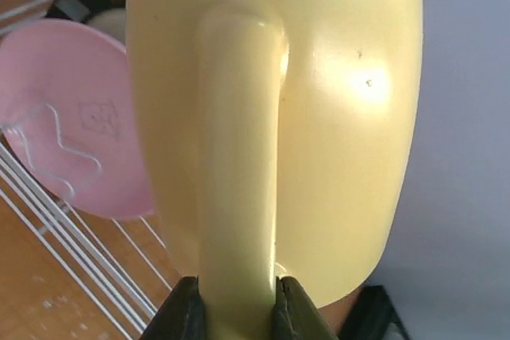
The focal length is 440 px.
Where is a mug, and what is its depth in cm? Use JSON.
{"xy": [274, 34], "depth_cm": 7.9}
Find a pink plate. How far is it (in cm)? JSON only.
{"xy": [61, 96], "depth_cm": 39.6}
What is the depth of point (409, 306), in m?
0.834
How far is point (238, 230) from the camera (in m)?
0.079
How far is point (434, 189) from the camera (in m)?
0.735
